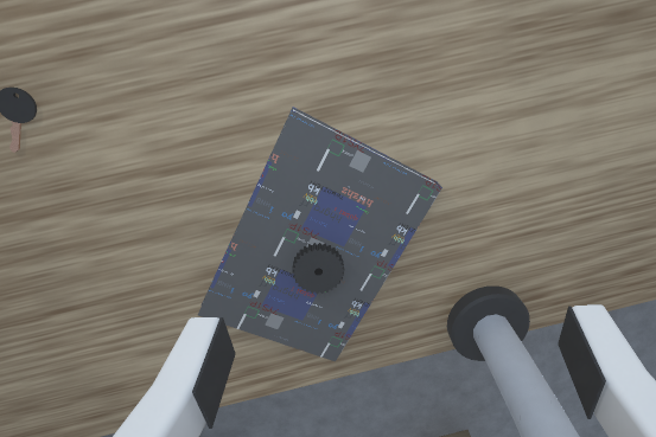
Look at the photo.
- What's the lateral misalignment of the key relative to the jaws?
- Maybe 289mm to the left.
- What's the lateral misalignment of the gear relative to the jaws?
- Maybe 61mm to the left.
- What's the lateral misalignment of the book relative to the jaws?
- Maybe 61mm to the left.
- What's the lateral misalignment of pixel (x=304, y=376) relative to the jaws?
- Maybe 90mm to the left.
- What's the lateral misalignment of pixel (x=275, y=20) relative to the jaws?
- Maybe 86mm to the left.
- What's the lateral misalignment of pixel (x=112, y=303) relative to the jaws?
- Maybe 265mm to the left.
